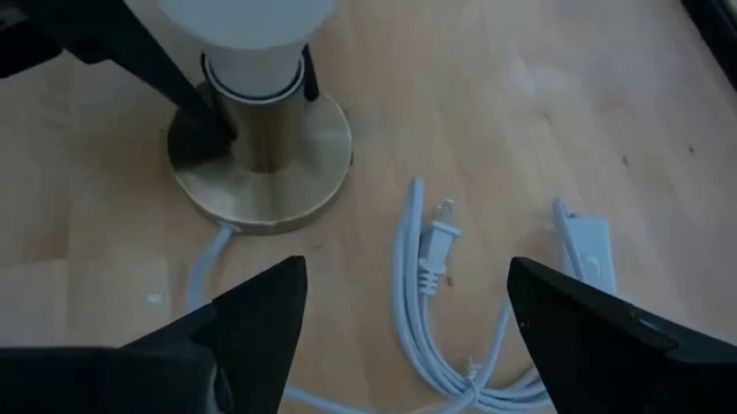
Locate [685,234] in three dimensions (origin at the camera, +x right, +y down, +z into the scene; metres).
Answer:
(0.220, 0.016, 0.264)

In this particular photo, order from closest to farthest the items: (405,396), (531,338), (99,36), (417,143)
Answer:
(531,338)
(99,36)
(405,396)
(417,143)

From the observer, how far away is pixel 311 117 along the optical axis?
0.708ft

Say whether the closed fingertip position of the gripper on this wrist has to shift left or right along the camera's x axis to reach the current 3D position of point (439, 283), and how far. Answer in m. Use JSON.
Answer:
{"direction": "right", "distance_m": 0.027}

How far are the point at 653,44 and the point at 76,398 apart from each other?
0.44 metres

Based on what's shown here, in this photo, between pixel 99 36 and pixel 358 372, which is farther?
pixel 358 372

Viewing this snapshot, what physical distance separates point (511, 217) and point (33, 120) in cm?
27.2

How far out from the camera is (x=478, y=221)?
0.23 meters

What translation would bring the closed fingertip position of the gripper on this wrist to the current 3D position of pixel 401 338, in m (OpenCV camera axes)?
(0.004, 0.047, 0.085)

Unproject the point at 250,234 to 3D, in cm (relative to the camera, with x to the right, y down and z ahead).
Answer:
(-6.4, 1.2, 19.9)

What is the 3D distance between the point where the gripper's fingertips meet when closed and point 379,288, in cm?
9.9

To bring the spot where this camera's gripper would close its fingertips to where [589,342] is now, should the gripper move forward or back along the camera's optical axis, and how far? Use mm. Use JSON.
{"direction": "back", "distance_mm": 36}

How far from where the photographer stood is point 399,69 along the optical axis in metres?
0.26

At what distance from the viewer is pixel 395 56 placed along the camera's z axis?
0.863ft

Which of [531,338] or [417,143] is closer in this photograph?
[531,338]

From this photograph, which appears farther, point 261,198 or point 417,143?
point 417,143

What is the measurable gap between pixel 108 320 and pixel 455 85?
24.5cm

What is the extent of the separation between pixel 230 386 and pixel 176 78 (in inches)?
5.12

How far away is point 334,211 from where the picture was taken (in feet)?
0.70

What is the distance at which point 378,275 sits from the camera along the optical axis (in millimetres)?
207

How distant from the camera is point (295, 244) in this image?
0.20 meters

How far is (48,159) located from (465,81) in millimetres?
253

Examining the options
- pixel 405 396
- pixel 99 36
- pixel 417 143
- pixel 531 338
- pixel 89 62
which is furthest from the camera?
pixel 417 143

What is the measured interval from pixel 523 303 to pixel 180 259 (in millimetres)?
162

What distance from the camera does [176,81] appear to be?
150mm

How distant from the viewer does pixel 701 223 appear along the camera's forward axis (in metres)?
0.27

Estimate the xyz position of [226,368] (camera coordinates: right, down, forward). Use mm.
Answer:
(-24, 26, 63)
